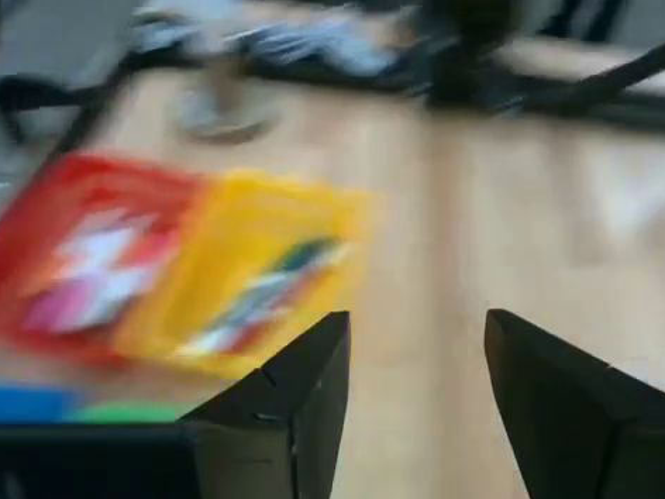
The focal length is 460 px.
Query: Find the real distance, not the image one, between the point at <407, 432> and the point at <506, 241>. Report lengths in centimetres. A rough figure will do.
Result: About 19 centimetres.
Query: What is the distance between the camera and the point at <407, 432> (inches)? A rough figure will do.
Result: Somewhere near 12 inches.
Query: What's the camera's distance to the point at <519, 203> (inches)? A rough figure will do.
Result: Close to 17 inches.
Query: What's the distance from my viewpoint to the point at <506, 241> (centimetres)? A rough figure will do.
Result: Close to 40 centimetres.
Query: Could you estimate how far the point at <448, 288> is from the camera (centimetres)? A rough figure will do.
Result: Approximately 36 centimetres.
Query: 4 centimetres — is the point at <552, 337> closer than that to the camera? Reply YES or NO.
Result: NO
